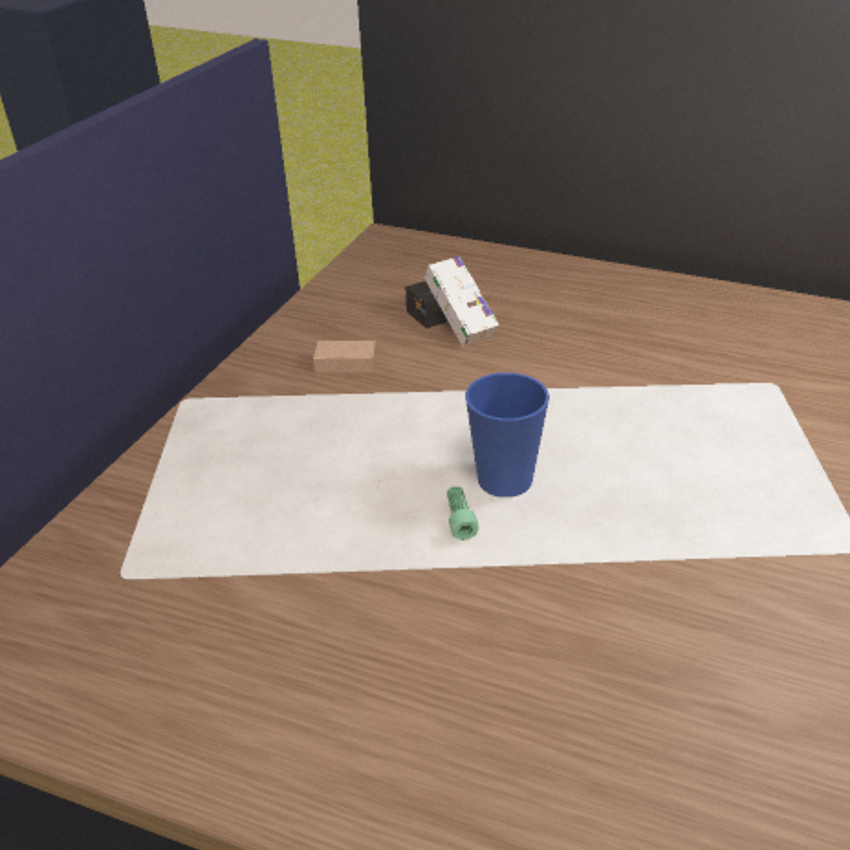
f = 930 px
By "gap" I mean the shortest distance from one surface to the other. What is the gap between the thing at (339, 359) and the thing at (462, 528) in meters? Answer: 0.236
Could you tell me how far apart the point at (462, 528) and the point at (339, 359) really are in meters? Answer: 0.297
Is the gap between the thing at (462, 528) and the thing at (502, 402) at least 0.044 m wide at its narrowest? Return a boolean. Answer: False
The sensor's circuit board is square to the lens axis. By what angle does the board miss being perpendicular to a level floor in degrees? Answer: 37
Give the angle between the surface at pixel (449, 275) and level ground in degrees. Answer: 32
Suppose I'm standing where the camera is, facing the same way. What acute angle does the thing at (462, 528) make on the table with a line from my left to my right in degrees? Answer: 81
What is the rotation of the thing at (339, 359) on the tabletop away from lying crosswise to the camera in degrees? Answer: 2
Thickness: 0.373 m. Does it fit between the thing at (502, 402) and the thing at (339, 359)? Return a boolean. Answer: False
